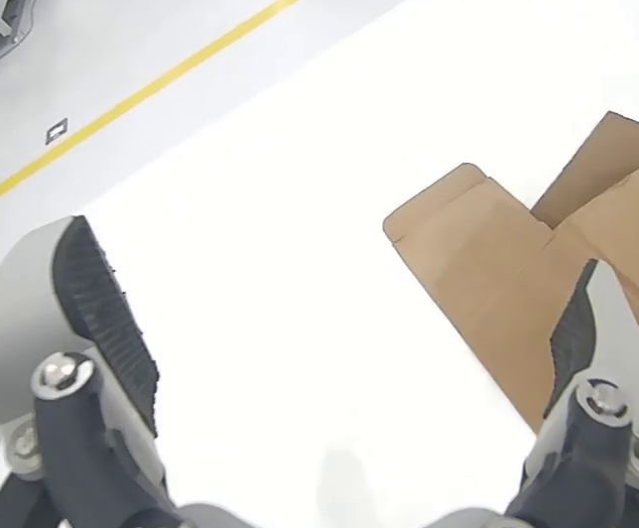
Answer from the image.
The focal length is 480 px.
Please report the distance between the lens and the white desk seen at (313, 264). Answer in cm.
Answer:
33.9 centimetres.
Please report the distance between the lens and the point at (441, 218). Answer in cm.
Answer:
30.3 centimetres.
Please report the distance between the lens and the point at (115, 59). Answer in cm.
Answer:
221.5 centimetres.
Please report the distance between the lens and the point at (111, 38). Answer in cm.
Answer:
235.3 centimetres.
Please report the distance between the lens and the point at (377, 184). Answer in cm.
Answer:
35.0 centimetres.
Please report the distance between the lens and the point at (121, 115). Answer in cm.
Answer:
193.8 centimetres.
